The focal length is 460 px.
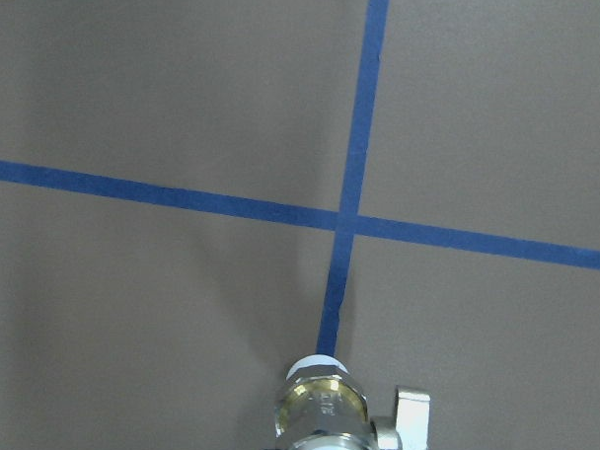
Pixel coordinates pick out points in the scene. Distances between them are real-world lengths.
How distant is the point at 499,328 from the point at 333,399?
0.113m

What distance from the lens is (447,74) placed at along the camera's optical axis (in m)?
0.228

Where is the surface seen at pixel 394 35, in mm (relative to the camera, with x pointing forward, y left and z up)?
(226, -46, 93)

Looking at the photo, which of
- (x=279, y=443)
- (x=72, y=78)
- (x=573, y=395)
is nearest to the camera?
(x=279, y=443)

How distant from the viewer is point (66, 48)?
223mm

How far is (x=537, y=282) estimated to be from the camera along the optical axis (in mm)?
242

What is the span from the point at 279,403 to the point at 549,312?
152 millimetres

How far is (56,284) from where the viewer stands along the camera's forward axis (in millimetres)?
237

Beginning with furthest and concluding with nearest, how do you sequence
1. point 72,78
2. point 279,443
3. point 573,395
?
point 573,395 → point 72,78 → point 279,443

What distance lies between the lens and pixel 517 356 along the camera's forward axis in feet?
0.807

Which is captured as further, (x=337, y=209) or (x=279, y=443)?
(x=337, y=209)

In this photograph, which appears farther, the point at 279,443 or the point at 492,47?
the point at 492,47

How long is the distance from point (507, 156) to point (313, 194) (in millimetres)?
101

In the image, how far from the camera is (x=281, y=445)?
0.155m

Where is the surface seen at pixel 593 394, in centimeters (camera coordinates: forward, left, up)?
(24.9, -16.1, -9.3)

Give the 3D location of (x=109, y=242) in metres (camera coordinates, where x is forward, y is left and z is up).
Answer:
(0.234, 0.098, -0.009)

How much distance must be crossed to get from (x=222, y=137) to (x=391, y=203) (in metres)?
0.092

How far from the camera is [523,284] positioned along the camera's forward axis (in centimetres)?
24.2

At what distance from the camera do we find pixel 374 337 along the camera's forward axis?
0.798ft

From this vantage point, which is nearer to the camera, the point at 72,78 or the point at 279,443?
the point at 279,443

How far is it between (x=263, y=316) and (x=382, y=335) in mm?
64

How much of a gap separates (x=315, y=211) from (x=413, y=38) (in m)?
0.098

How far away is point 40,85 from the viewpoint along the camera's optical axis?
22.5 cm
